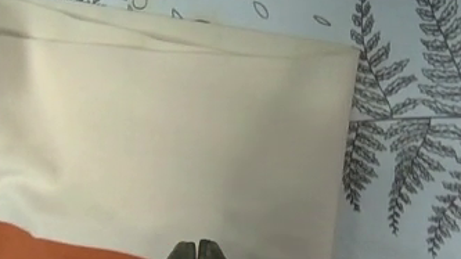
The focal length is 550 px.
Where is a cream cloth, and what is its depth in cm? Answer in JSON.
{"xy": [134, 133], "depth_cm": 18.5}
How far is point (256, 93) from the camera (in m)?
0.164
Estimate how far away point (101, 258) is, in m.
0.206
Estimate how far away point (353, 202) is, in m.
0.165
